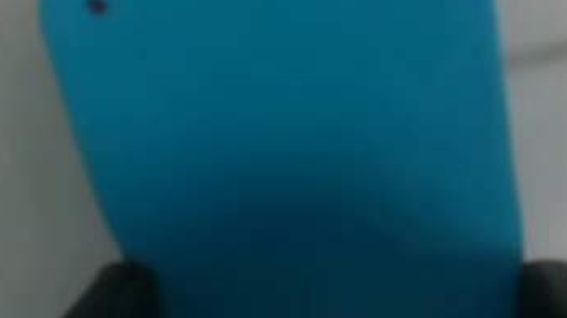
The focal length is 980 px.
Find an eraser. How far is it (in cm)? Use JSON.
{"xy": [288, 145], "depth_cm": 11.6}
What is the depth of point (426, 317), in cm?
11.6
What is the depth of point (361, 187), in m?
0.116
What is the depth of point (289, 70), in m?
0.114
